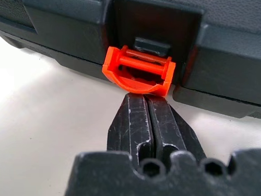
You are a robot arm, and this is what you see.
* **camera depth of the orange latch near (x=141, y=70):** 9 cm.
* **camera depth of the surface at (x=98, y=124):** 12 cm.
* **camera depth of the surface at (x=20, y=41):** 12 cm.
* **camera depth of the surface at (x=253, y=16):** 7 cm.
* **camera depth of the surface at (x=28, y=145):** 12 cm.
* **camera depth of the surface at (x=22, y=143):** 12 cm.
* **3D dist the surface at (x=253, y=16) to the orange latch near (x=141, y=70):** 4 cm.
